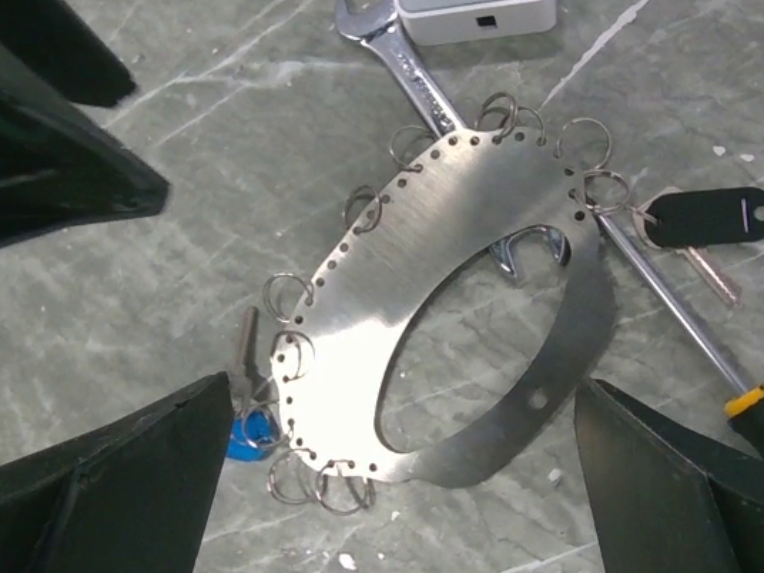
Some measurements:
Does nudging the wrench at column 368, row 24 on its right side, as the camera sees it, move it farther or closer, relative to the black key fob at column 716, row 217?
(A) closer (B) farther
B
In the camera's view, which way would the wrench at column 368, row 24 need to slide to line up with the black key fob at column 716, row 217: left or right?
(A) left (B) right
B
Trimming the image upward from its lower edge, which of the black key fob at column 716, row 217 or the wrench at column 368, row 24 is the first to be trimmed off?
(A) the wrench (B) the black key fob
B
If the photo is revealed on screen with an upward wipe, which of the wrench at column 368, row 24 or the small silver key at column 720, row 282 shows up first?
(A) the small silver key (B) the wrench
A
